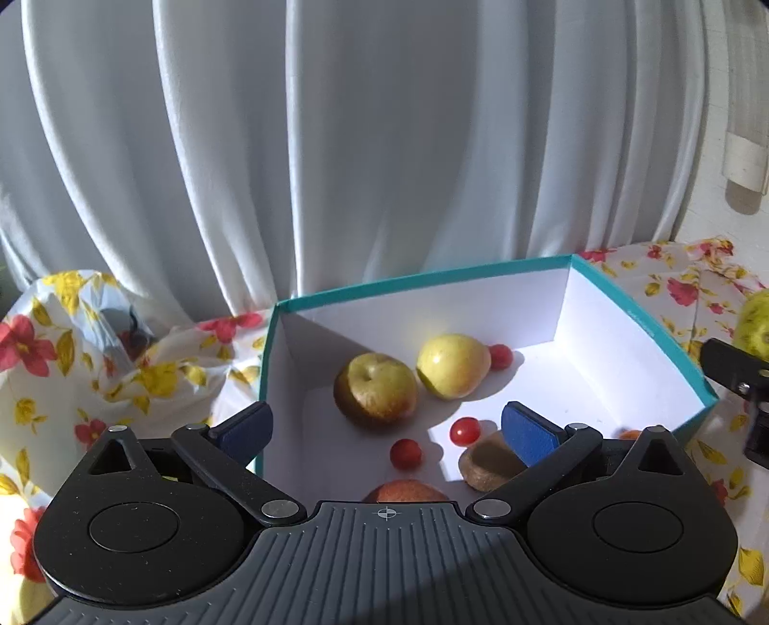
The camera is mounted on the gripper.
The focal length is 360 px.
camera to the apple seen at column 452, row 363 distance pls
a: 30.3 centimeters
b: 11.2 centimeters
c: 18.4 centimeters
d: 6.8 centimeters
Answer: a
camera to the box seen at column 594, row 359 distance pls
a: 63.3 centimeters
b: 129.8 centimeters
c: 30.9 centimeters
Answer: c
Measure the width of the apple seen at column 452, row 363 from the image.
a: 6.2 centimeters
b: 21.2 centimeters
c: 11.4 centimeters
Answer: a
